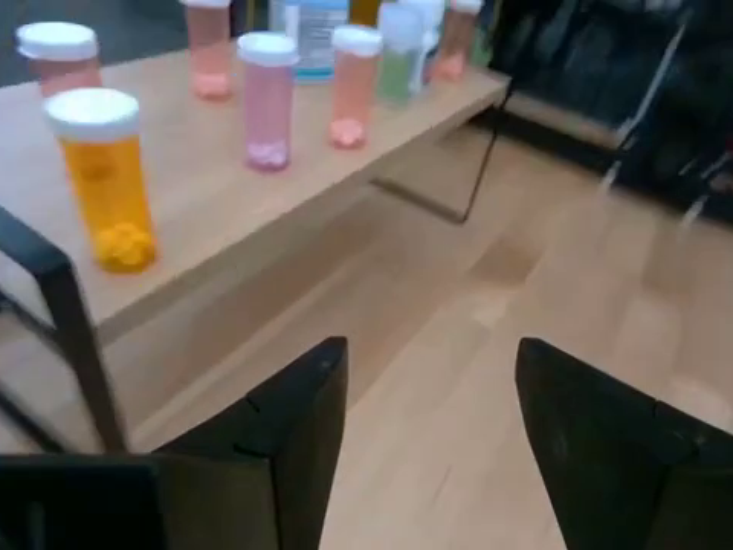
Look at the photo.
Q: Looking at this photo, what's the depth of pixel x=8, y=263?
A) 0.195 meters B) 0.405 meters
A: A
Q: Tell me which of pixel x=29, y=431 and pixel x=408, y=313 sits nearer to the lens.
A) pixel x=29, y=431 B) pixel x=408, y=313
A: A
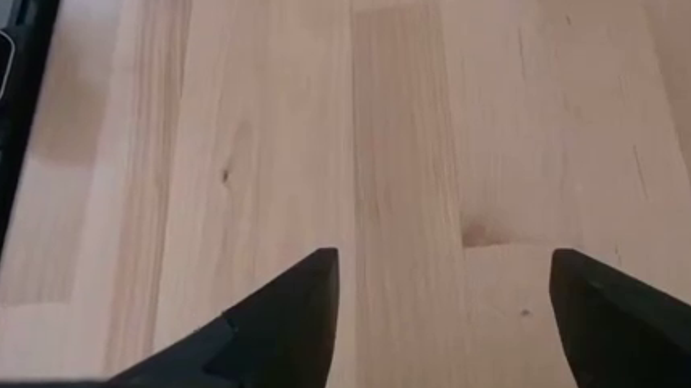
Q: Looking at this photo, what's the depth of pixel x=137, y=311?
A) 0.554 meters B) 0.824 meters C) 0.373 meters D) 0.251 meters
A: D
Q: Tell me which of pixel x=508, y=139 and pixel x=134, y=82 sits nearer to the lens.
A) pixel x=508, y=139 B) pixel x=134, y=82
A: A
